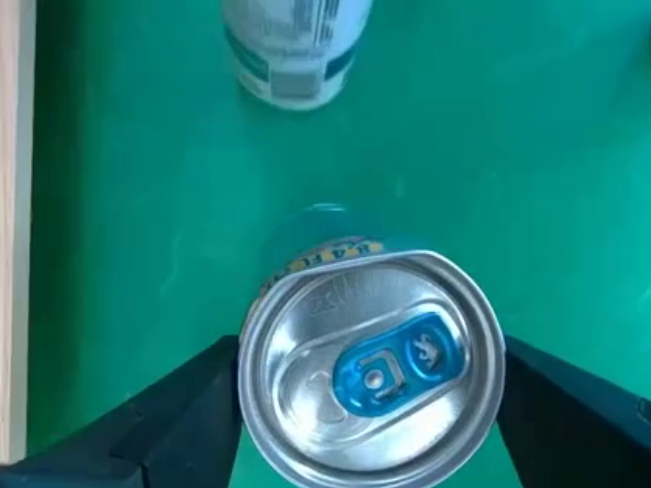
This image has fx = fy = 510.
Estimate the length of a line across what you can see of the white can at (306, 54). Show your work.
Physical size ~ 4.6 cm
Edge pixels: (234, 54), (354, 54)
Size in pixels = 354 - 234 = 120 px
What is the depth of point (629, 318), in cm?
25.9
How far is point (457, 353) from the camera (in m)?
0.097
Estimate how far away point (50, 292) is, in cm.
23.7
